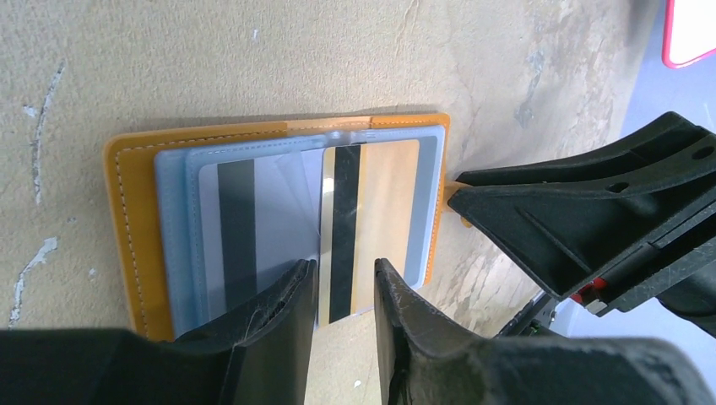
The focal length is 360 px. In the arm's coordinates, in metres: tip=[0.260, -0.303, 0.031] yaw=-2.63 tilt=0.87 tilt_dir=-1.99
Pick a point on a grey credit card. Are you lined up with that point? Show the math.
Grey credit card: at (213, 245)
Where the gripper would land if lowered straight down: (321, 254)
Error right in the picture ≈ -0.047 m
Error up in the picture ≈ 0.021 m
Picture right, in the arm's axes = (cos(yaw), sin(yaw)) = (cos(-2.63), sin(-2.63)) = (-0.872, -0.490)
Picture up, in the arm's axes = (-sin(yaw), cos(yaw)) = (0.490, -0.872)
Move = error right · picture right + error up · picture up = -0.047 · (-0.872, -0.490) + 0.021 · (0.490, -0.872) = (0.051, 0.005) m
Goal = tip + move = (0.260, -0.303) + (0.051, 0.005) = (0.311, -0.298) m
Length of the move = √(0.051² + 0.005²) = 0.051 m
Lined up (within 0.02 m)? 0.051 ≥ 0.02, so no
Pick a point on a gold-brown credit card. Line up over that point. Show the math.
Gold-brown credit card: at (388, 219)
Where the gripper would land if lowered straight down: (321, 254)
Error right in the picture ≈ 0.040 m
Error up in the picture ≈ 0.005 m
Picture right, in the arm's axes = (cos(yaw), sin(yaw)) = (cos(-2.63), sin(-2.63)) = (-0.872, -0.490)
Picture up, in the arm's axes = (-sin(yaw), cos(yaw)) = (0.490, -0.872)
Move = error right · picture right + error up · picture up = 0.040 · (-0.872, -0.490) + 0.005 · (0.490, -0.872) = (-0.032, -0.024) m
Goal = tip + move = (0.260, -0.303) + (-0.032, -0.024) = (0.228, -0.327) m
Length of the move = √((-0.032)² + (-0.024)²) = 0.040 m
Already lined up (within 0.02 m)? 0.040 ≥ 0.02, so no
